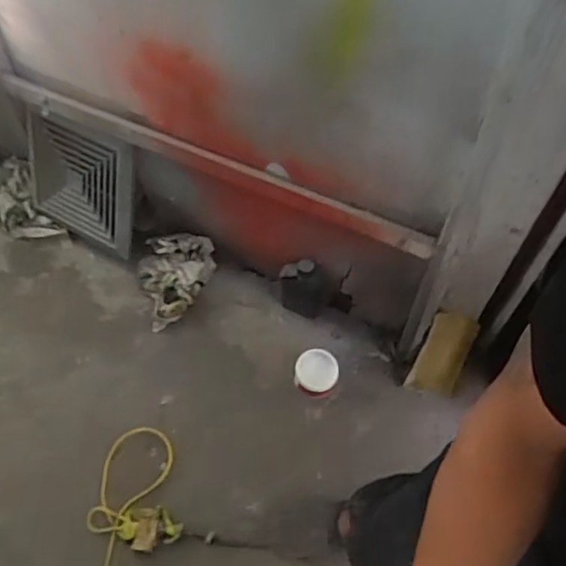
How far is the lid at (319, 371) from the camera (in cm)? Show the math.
Edges: (316, 348), (316, 394)
True span ≈ 11.6 cm
Span in pixels = 394 − 348 = 46 px
Focal length ≈ 570 px
Depth = focal length × true span / span in pixels = 570 × 11.6 / 46 = 143.7 cm
